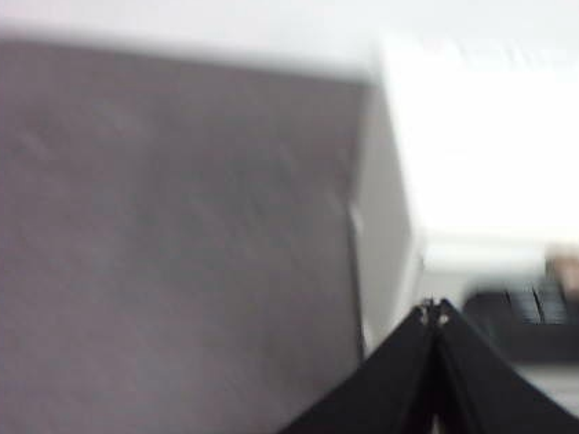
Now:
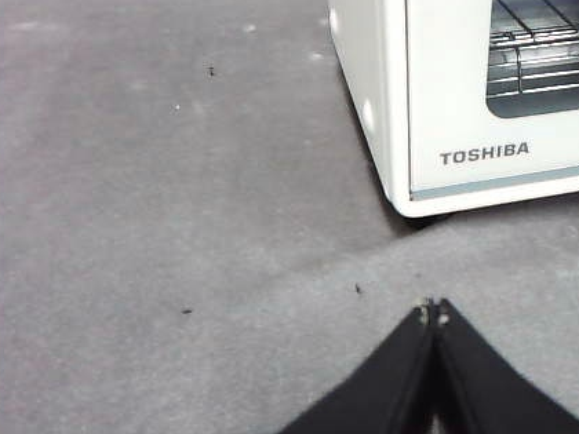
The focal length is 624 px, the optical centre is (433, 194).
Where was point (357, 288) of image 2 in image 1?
out of view
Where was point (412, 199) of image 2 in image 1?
hidden
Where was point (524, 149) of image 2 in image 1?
hidden
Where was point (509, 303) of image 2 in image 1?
out of view
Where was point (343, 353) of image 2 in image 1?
out of view
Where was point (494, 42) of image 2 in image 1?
hidden
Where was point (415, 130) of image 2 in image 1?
hidden
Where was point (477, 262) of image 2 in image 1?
hidden
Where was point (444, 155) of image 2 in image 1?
hidden
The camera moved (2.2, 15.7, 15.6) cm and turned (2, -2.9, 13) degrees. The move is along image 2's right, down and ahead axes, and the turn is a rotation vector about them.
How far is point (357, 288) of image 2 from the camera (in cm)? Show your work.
Match in image 1: out of view, so can't triangulate
Depth ~ 27.7 cm
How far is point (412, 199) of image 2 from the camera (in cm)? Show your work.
Match in image 1: hidden, so can't triangulate
Depth ~ 27.7 cm
